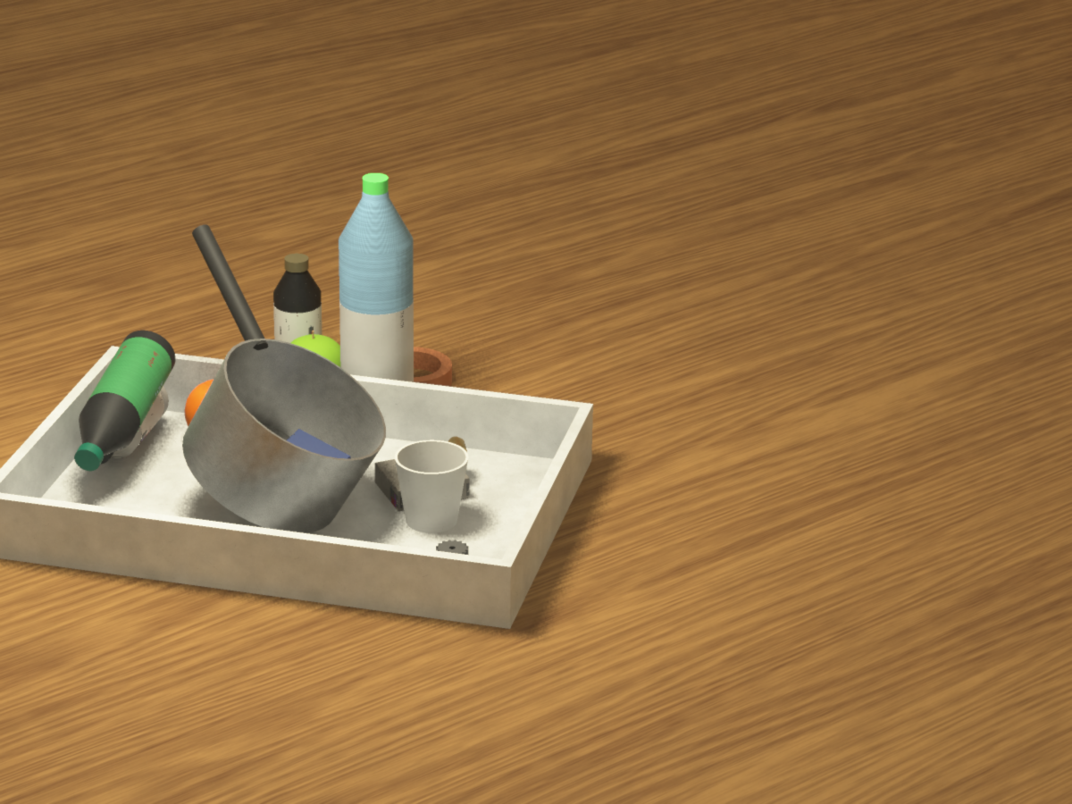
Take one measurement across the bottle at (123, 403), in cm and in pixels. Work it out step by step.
True span ≈ 6.5 cm
Opposite edges: (96, 387), (145, 416)
Apparent span = √((145 - 96)² + (416 - 387)²) = 57 px
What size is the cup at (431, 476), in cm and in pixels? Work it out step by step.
True span ≈ 10.7 cm
Opposite edges: (431, 440), (431, 532)
Apparent span = 532 - 440 = 92 px
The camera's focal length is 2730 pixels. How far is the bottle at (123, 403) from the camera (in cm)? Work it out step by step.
Depth = focal length × true span / apparent span = 2730 × 6.5 / 57 = 311.3 cm
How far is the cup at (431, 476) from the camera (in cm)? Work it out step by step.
Depth = focal length × true span / apparent span = 2730 × 10.7 / 92 = 317.5 cm
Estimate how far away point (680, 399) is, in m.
3.382
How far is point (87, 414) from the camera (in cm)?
308.9
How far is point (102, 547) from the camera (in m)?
2.959
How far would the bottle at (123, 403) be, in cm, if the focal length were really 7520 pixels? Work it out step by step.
Depth = focal length × true span / apparent span = 7520 × 6.5 / 57 = 857.5 cm
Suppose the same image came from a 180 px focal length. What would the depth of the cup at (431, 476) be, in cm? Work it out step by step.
Depth = focal length × true span / apparent span = 180 × 10.7 / 92 = 20.9 cm
